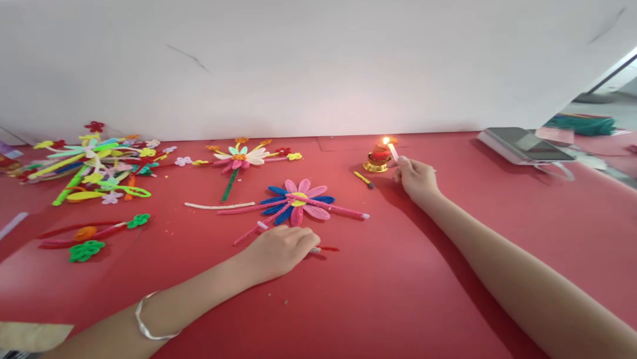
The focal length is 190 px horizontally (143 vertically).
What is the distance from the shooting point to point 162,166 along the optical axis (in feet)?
1.45

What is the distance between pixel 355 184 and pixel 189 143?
0.52m

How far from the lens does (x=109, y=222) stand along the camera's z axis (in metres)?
0.30

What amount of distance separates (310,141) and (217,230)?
15.42 inches

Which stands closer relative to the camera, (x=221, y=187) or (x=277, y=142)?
(x=221, y=187)

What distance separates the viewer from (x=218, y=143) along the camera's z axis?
53.6 cm

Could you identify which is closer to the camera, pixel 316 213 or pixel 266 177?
pixel 316 213

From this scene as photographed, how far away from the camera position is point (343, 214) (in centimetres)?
35.5

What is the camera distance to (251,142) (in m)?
0.54

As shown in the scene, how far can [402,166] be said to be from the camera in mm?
393

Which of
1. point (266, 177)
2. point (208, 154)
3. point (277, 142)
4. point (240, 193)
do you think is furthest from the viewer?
point (277, 142)

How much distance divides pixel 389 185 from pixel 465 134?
352mm

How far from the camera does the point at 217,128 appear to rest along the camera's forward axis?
0.53 metres

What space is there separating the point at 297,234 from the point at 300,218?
0.07 m

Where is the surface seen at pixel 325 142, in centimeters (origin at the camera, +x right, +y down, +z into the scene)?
(1.8, -13.8, 55.7)

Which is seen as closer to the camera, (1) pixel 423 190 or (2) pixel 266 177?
(1) pixel 423 190

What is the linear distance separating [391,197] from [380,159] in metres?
0.11

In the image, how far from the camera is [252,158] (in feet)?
1.50

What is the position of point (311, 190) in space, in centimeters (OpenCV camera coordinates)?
(-1.5, 3.0, 39.1)

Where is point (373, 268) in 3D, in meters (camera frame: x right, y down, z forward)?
(0.076, 0.168, 0.292)

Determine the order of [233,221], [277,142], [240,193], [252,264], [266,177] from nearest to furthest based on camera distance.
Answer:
[252,264], [233,221], [240,193], [266,177], [277,142]

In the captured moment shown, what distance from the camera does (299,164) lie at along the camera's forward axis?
18.59 inches

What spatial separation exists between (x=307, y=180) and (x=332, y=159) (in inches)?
4.96
